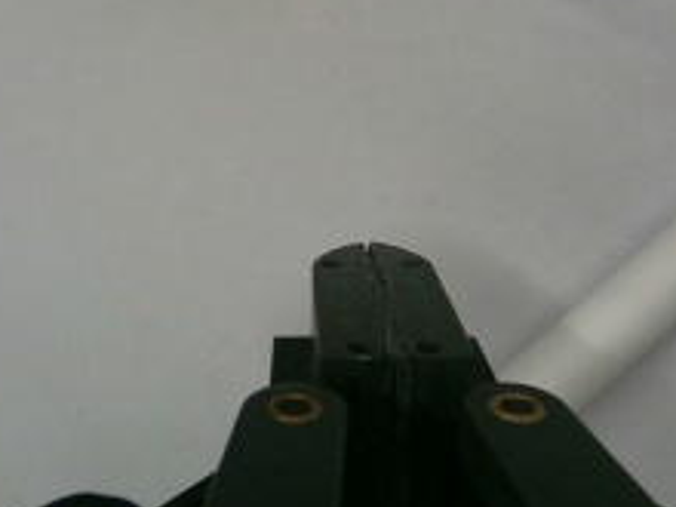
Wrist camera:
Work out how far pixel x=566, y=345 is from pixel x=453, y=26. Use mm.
78
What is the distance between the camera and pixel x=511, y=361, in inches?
4.6
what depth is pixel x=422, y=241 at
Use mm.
130
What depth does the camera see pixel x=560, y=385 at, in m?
0.114
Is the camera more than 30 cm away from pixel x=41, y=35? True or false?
False
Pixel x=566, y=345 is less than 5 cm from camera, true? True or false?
False
